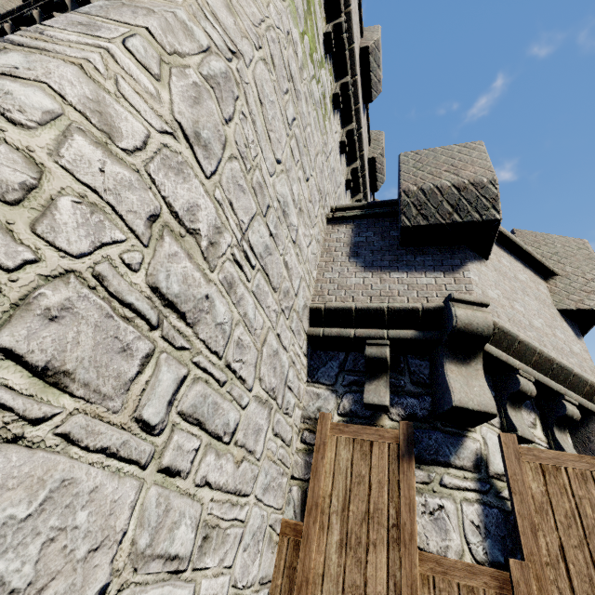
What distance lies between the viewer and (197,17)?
7.33ft

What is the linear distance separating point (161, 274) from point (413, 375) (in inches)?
139

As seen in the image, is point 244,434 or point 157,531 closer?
point 157,531

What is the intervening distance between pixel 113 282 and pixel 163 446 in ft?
3.16

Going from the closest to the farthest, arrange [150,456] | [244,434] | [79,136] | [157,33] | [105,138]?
[79,136] < [105,138] < [150,456] < [157,33] < [244,434]

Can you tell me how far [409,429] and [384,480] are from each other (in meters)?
0.63

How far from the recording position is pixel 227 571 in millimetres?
2299

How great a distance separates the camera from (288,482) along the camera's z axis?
3605 mm

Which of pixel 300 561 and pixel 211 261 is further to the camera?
pixel 300 561

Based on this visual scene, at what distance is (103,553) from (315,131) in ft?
18.0

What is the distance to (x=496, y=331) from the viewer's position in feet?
13.2

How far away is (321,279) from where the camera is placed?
192 inches

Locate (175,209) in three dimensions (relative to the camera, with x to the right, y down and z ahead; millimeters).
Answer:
(-735, -528, 1788)

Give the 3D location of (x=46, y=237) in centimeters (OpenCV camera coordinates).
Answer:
(-97, -23, 116)

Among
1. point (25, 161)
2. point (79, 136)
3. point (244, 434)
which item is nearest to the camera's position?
point (25, 161)

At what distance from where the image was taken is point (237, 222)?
2492 millimetres

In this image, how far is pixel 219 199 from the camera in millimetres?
2244

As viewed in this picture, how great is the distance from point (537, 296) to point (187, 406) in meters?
6.02

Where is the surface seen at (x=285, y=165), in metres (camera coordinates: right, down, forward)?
(-0.14, -1.61, 3.61)

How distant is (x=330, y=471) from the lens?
3.57m

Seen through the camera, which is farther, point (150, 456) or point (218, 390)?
point (218, 390)

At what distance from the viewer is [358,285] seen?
15.2 feet

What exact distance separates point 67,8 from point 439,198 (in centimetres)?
868
